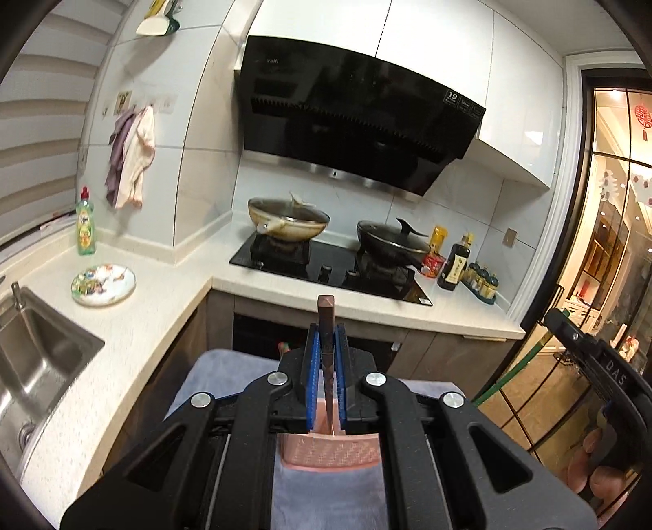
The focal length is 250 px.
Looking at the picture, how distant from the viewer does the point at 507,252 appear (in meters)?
1.097

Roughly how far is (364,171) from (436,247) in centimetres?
57.2

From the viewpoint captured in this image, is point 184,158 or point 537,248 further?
point 537,248

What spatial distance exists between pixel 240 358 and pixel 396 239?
670 millimetres

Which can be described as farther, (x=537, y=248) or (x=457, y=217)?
(x=457, y=217)

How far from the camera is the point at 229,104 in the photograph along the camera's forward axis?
29.09 inches

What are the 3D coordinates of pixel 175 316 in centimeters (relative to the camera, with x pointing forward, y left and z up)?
(49.0, 34.7, -11.9)

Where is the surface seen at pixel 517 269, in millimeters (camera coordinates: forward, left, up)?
(994, -961, -24)

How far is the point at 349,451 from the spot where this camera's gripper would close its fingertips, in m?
0.296

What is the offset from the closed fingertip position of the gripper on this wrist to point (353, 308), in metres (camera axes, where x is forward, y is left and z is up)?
(0.622, -0.081, -0.098)

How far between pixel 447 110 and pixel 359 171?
1.611ft

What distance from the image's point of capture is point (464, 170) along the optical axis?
3.816ft

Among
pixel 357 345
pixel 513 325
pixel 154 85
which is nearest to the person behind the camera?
pixel 154 85

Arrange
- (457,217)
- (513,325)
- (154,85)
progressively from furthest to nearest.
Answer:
(457,217) → (513,325) → (154,85)

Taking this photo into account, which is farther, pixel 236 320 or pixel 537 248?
pixel 537 248

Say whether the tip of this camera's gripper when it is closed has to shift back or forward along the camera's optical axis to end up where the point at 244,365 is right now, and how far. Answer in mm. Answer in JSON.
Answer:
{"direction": "forward", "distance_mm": 386}

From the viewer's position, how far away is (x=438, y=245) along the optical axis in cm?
127.3

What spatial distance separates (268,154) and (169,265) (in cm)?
66.9

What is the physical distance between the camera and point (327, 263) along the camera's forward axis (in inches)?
39.88

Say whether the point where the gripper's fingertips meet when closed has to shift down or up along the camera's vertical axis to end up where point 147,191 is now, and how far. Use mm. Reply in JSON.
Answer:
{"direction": "up", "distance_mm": 257}

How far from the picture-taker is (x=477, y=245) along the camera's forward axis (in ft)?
4.374

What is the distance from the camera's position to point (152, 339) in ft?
1.322

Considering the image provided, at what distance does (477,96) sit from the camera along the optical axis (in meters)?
0.659

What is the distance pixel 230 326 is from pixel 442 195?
119.8cm

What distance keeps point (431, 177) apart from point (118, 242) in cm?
130.3

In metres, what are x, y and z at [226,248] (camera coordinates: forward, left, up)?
(0.895, 0.377, 0.059)

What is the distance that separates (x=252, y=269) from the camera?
31.45 inches
